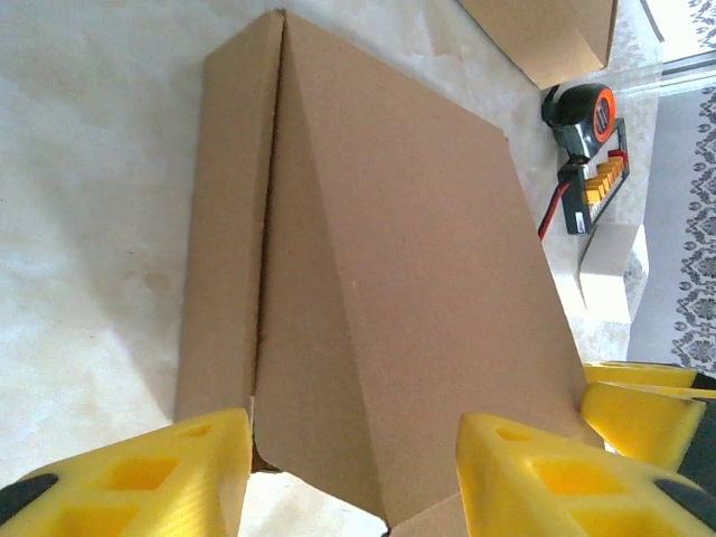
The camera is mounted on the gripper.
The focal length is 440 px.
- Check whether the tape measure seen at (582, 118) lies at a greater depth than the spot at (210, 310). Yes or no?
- Yes
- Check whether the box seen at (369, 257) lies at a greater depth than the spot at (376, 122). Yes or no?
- No
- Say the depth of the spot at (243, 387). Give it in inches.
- 5.6in
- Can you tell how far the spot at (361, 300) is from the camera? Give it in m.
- 0.125m
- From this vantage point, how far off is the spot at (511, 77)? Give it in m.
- 0.340m
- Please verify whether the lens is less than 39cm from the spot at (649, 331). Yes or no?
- No
